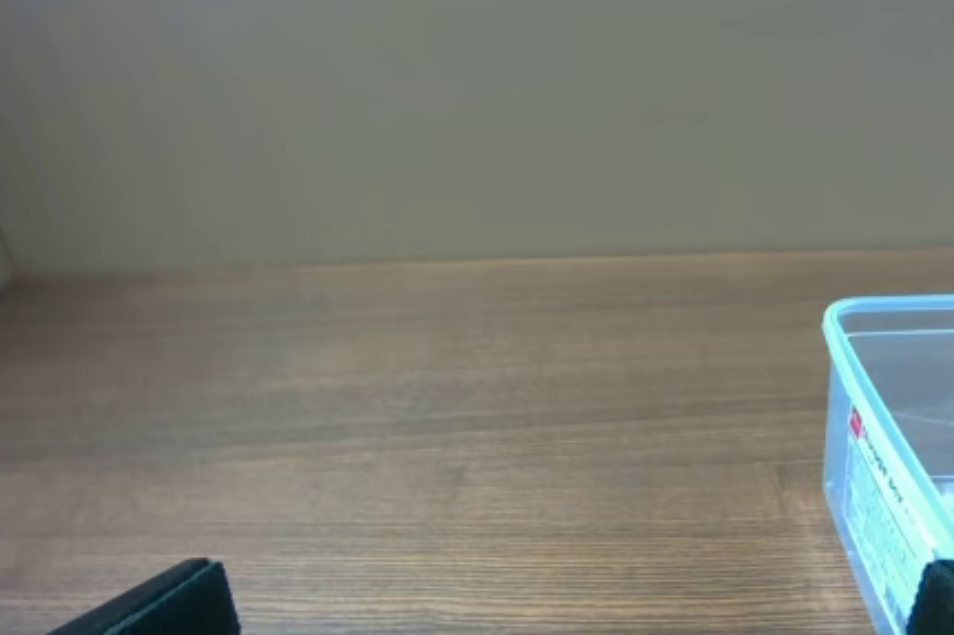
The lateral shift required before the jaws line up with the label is 11.0cm right.
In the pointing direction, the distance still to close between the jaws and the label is 12.7cm.
